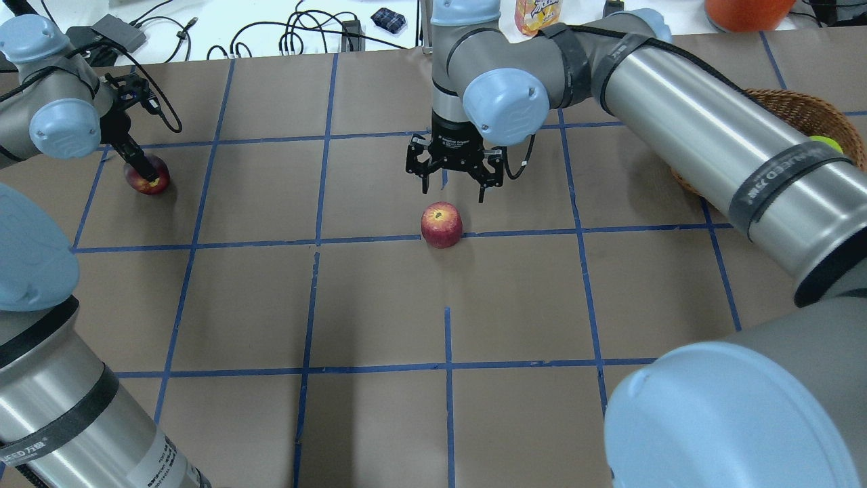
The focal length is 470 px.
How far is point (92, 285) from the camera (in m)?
0.885
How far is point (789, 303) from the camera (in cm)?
79.9
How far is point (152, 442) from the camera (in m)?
0.429
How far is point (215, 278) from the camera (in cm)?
87.2
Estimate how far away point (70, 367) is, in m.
0.379
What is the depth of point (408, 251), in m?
0.873
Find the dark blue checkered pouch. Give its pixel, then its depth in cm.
(390, 21), 121.1 cm
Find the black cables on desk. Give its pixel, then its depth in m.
(308, 32), 1.230 m
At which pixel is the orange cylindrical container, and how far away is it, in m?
(737, 16), 1.100 m
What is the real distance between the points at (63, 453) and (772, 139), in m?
0.583
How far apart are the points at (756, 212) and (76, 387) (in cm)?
52.9
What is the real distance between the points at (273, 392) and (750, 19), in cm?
129.5
